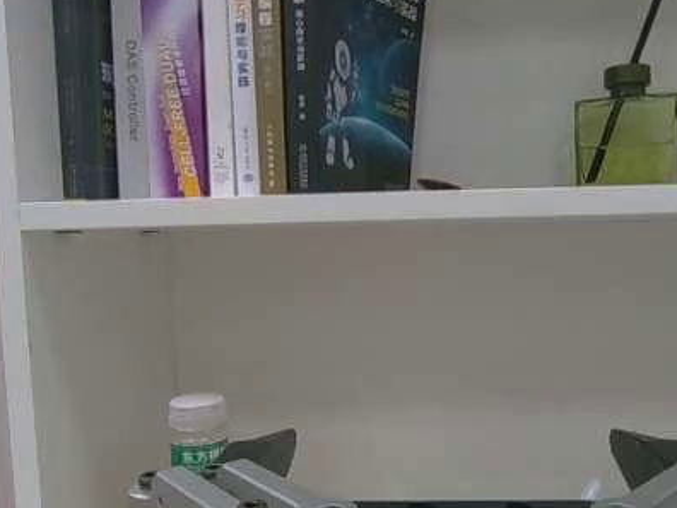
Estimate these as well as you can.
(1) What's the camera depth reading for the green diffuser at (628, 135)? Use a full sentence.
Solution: Relative to the camera, the green diffuser at (628, 135) sits at a depth of 17.5 centimetres.
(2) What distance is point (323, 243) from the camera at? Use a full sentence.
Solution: The scene depth at point (323, 243) is 20.9 centimetres.
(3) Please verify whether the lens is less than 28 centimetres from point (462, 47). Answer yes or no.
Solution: yes
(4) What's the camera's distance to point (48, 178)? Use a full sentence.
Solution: From the viewpoint of this photo, point (48, 178) is 15.6 centimetres away.
